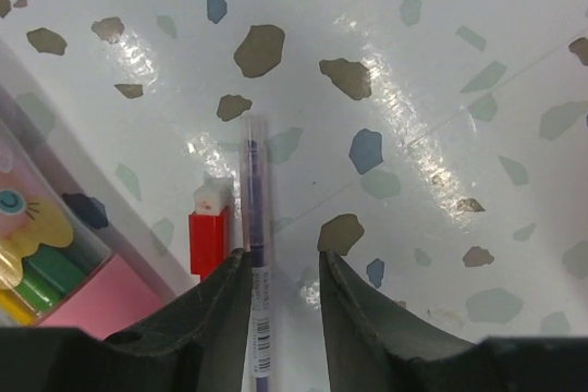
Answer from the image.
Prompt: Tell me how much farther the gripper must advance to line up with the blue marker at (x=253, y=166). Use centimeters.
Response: About 3 cm

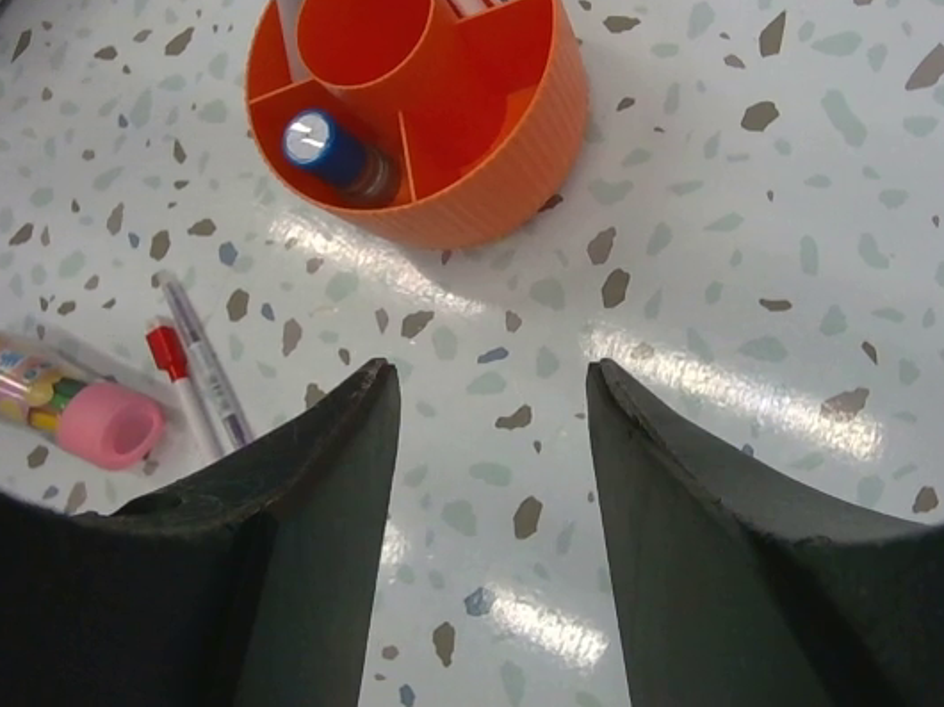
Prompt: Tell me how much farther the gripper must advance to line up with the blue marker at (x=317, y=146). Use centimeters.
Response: About 16 cm

